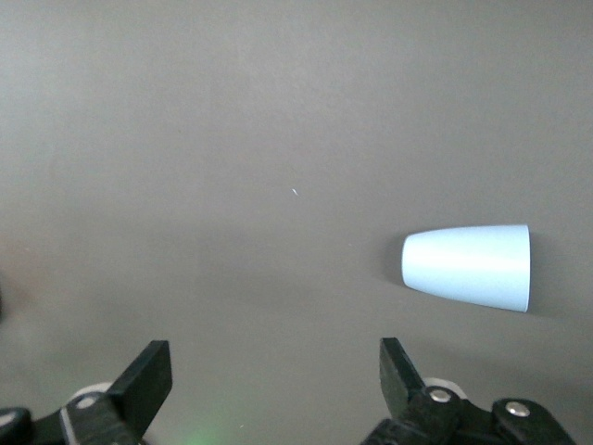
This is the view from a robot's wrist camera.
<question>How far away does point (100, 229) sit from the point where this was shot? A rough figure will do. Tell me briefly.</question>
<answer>0.58 m or so.</answer>
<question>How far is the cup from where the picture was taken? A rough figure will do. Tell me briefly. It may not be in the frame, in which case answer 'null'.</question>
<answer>Roughly 0.31 m from the viewpoint.</answer>
